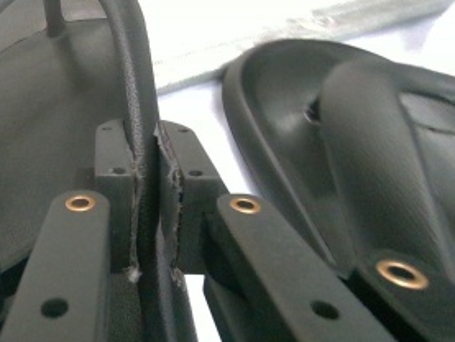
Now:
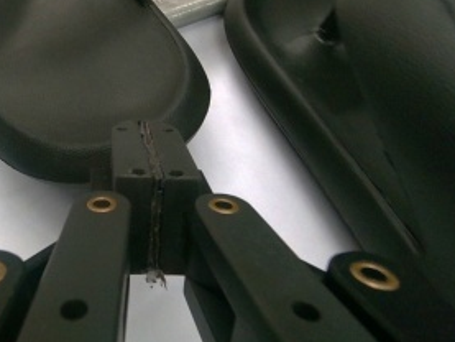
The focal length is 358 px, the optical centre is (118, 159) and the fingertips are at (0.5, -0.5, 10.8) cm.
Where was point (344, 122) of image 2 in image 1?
[321, 208]
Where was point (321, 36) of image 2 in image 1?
[309, 116]
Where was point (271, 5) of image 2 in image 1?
[267, 79]
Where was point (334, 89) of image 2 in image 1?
[316, 172]
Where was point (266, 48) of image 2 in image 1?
[258, 125]
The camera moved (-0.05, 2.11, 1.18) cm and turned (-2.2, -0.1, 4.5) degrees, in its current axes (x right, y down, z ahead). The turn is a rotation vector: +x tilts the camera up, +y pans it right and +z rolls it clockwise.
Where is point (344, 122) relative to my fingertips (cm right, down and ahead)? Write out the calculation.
Match in image 1: (321, 208)
Lens distortion: small
With the camera's turn undone = (321, 208) rotated by (2.2, 0.1, -4.5) degrees = (324, 178)
Parallax in y = 178 − 122 = 56 px
Pixels from centre = 178 − 159 = 19 px
Depth = (focal length × move down − pixels from centre × move ahead) / parallax = (358 × 2.11 − 19 × 1.18) / 56 = (755.38 − 22.42) / 56 = 732.96 / 56 = 13.1 cm
Right of the camera = (x − centre x) × depth / focal length = (344 − 118) × 13.1 / 358 = 8.3 cm
Down from the camera = (y − centre y) × depth / focal length = (122 − 159) × 13.1 / 358 = -1.4 cm
From the fingertips = (right, down, depth) − fingertips = (8.3, -1.4, 13.1) − (0.5, -0.5, 10.8) = (7.8, -0.9, 2.3) cm
Between the fingers? no
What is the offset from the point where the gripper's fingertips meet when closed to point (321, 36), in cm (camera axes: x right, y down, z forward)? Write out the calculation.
Match in image 1: (309, 116)
Lens distortion: small
With the camera's turn undone = (309, 116) rotated by (2.2, 0.1, -4.5) degrees = (306, 87)
Parallax in y = 87 − 36 = 51 px
Pixels from centre = 87 − 159 = -72 px
Depth = (focal length × move down − pixels from centre × move ahead) / parallax = (358 × 2.11 − (-72) × 1.18) / 51 = (755.38 − (-84.96)) / 51 = 840.34 / 51 = 16.5 cm
Right of the camera = (x − centre x) × depth / focal length = (321 − 118) × 16.5 / 358 = 9.4 cm
Down from the camera = (y − centre y) × depth / focal length = (36 − 159) × 16.5 / 358 = -5.7 cm
From the fingertips = (right, down, depth) − fingertips = (9.4, -5.7, 16.5) − (0.5, -0.5, 10.8) = (8.9, -5.2, 5.7) cm
Between the fingers? no
